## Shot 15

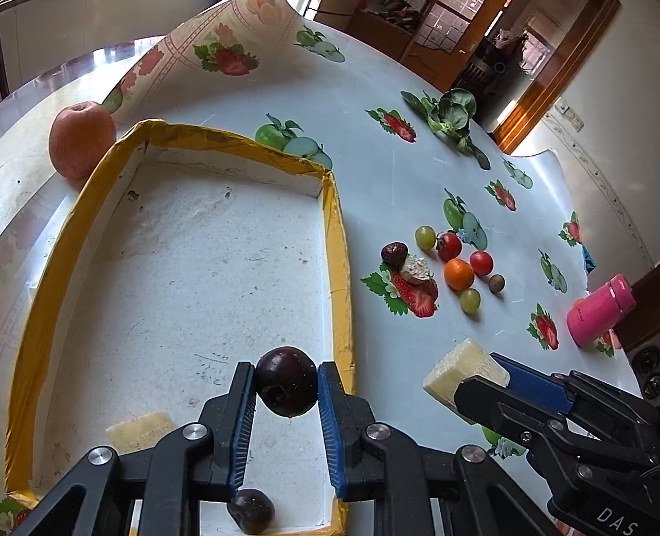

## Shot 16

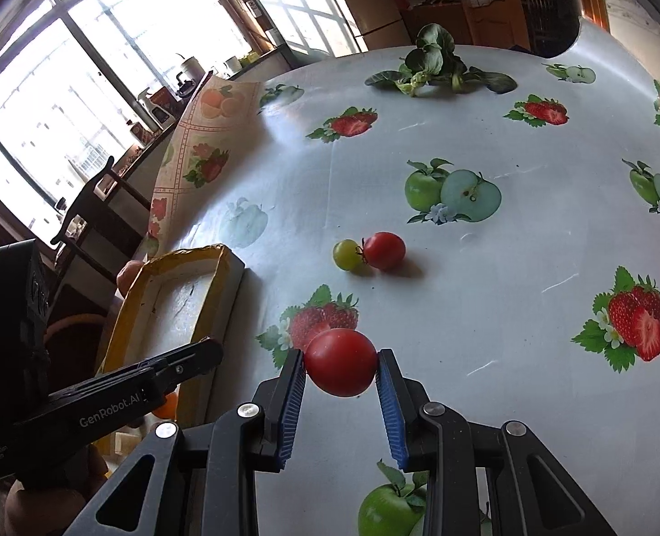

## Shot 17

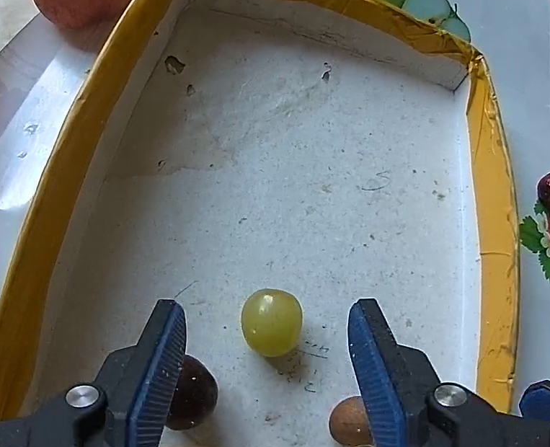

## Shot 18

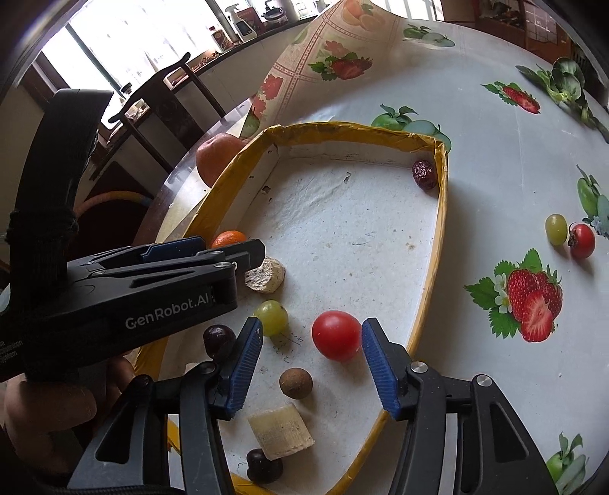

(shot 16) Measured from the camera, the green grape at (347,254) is 23.3 centimetres away.
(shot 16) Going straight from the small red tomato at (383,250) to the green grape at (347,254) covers 3.4 centimetres.
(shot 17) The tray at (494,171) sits 20.8 centimetres from the camera.
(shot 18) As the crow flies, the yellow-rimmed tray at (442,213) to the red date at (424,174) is 5.9 centimetres.
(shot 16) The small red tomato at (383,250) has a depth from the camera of 21.3 centimetres.
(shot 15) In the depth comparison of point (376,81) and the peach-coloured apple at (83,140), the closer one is the peach-coloured apple at (83,140).
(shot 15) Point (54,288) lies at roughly 13.3 centimetres from the camera.
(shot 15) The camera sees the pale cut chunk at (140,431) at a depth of 11.9 centimetres.
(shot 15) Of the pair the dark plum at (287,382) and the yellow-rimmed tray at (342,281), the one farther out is the yellow-rimmed tray.
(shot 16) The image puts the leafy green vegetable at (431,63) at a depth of 30.6 centimetres.
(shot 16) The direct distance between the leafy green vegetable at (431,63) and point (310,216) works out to 29.2 centimetres.
